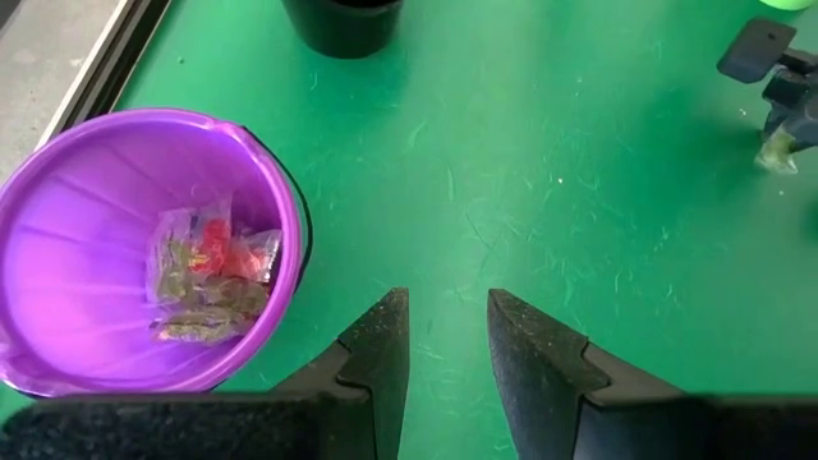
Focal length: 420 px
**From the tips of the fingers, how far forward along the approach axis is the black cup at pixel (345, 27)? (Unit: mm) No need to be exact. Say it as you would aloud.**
two hundred ninety-four millimetres

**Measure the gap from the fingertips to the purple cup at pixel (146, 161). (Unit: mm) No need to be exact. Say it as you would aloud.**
two hundred fifty-two millimetres

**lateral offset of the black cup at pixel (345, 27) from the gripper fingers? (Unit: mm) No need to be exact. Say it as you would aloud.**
left sixty-eight millimetres

